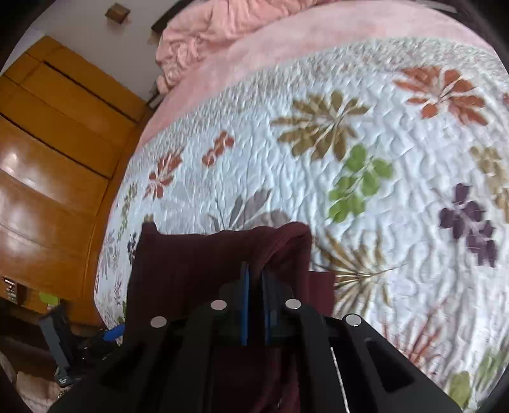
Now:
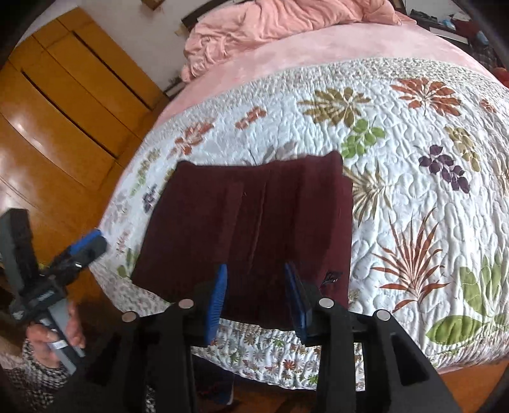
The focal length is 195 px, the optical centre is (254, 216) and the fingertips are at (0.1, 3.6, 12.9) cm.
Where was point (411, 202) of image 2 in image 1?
[419, 292]
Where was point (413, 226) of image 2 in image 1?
[412, 327]
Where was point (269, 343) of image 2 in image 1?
out of view
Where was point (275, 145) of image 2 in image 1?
[244, 196]
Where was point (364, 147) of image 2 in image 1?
[362, 198]
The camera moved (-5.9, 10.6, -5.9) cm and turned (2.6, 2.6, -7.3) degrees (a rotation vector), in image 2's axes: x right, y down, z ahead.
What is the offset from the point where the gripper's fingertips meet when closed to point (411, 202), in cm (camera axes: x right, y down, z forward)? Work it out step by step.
In image 1: (419, 292)
Lens distortion: too large to triangulate
Depth ~ 17.6 cm
Right of the camera ~ 18.8 cm
Down from the camera ~ -1.7 cm
From the fingertips = (right, down, depth) - fingertips = (18.8, -1.7, 17.6) - (0.1, 3.6, 12.9) = (18.7, -5.3, 4.7) cm
If I closed now, would that point be between the fingertips? no
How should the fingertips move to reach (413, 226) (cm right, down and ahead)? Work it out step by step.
In image 1: (412, 327)
Lens distortion: too large to triangulate
Depth ~ 16.5 cm
Right of the camera ~ 17.8 cm
Down from the camera ~ 1.1 cm
From the fingertips = (right, down, depth) - fingertips = (17.8, 1.1, 16.5) - (0.1, 3.6, 12.9) = (17.7, -2.5, 3.6) cm
If I closed now, would that point be between the fingertips? no
